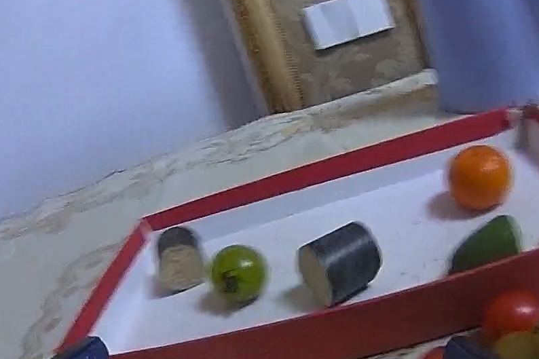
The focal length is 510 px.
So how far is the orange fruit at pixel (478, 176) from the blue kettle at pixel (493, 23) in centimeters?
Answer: 23.0 centimetres
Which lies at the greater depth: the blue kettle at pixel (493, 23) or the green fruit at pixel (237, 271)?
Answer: the blue kettle
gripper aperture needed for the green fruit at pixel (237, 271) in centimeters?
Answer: 3.3 centimetres
